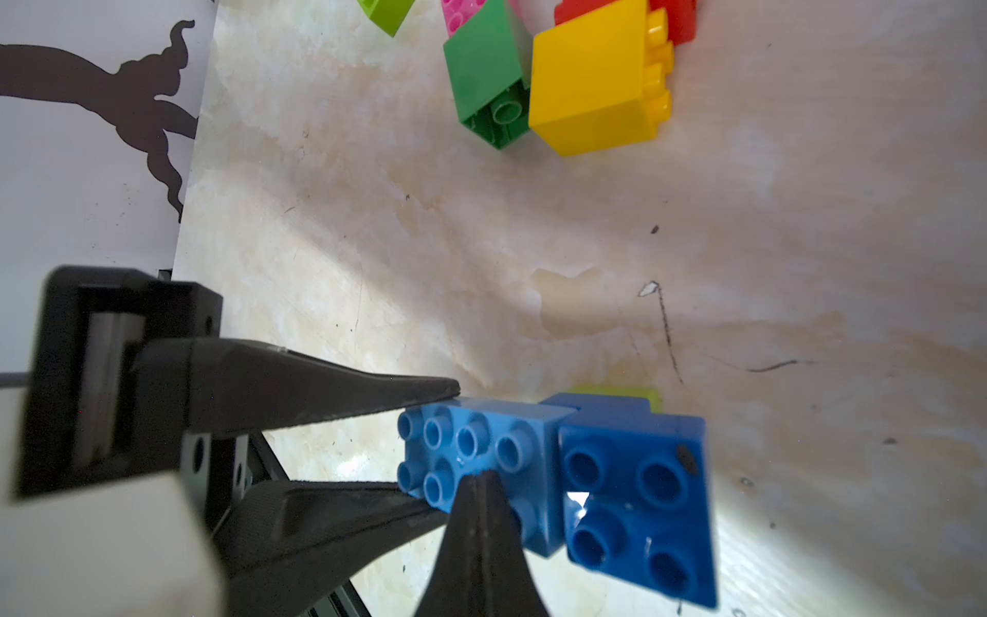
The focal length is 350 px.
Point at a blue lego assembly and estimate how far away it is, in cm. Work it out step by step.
Position in the image: (639, 532)
Edge pixels: (562, 506), (708, 496)
Apparent span = √((708 - 562)² + (506 - 496)²) = 146 px
Real span ≈ 3.1 cm
Depth = focal length · real span / apparent span = 350 · 3.1 / 146 = 7.4 cm
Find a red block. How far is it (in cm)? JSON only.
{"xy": [680, 31], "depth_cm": 12.3}
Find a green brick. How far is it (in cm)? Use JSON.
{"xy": [488, 50], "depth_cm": 14.2}
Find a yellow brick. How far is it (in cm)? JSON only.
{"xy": [604, 58], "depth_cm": 11.4}
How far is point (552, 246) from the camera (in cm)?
15.5
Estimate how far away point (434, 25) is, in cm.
20.5
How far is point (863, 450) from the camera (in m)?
0.10
